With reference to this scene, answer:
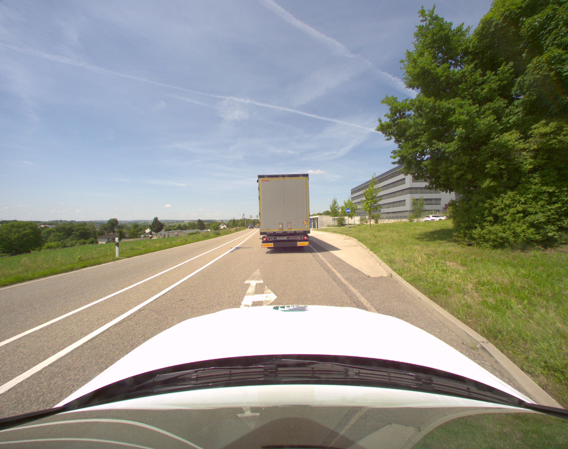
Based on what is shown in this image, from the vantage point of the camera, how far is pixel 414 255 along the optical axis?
6.94 metres

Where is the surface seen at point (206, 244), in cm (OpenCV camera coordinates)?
(-659, 168, 1843)

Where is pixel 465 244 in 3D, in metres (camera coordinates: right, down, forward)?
(7.63, 0.84, 8.90)

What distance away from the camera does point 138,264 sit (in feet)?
31.3

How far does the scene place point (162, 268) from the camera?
8034 mm

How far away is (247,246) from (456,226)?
1158cm

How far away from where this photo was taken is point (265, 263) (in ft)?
27.3

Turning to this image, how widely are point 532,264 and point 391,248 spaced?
14.6 feet

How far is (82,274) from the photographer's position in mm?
7836

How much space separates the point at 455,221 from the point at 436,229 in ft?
21.0

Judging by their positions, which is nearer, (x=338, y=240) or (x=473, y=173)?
(x=473, y=173)

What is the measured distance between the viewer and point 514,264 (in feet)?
18.4

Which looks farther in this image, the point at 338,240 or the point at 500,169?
the point at 338,240

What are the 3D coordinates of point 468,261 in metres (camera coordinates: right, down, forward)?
(5.46, 1.07, 6.25)

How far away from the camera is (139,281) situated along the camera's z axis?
20.6 ft

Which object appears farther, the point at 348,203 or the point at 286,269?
the point at 348,203

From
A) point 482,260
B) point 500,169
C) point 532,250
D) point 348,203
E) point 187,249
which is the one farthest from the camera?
point 348,203

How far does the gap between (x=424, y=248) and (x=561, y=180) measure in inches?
181

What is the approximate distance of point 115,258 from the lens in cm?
1120

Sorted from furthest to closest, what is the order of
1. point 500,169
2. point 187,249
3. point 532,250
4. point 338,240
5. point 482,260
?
point 338,240 > point 187,249 > point 500,169 > point 532,250 > point 482,260

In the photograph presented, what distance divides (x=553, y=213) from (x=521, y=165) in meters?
1.83

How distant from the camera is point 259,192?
1058cm

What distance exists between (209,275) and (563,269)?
850 cm
